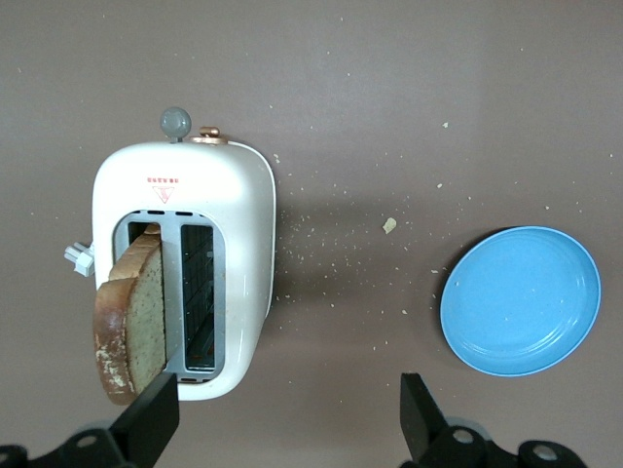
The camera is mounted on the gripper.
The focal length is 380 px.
- To separate the toaster from the gripper, is it good advice to move the toaster toward the camera image's left?
- Yes.
- If this photo were flipped vertically, would the toaster appear on the right or left side of the gripper?
- Left.
